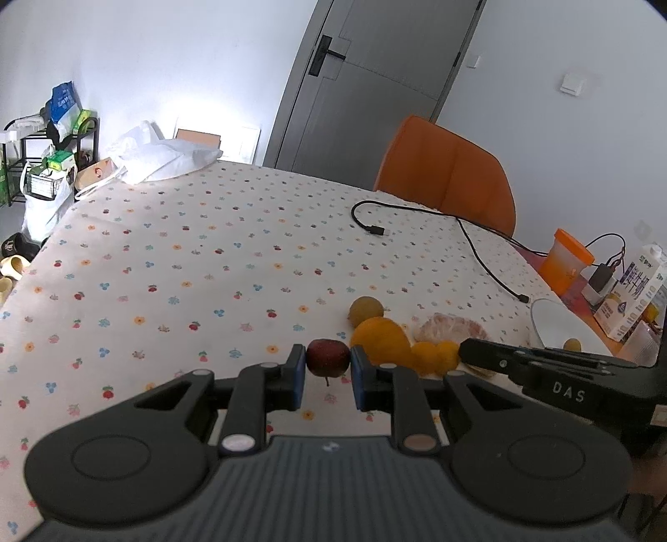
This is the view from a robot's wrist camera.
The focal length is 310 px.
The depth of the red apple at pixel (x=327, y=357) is 13.8 cm.
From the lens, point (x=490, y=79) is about 117.4 cm away.
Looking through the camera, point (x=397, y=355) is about 18.6 cm away.
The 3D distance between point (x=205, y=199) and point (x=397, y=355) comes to 25.6 cm.
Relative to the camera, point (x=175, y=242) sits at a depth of 24.0 cm.
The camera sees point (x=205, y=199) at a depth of 31.3 cm.
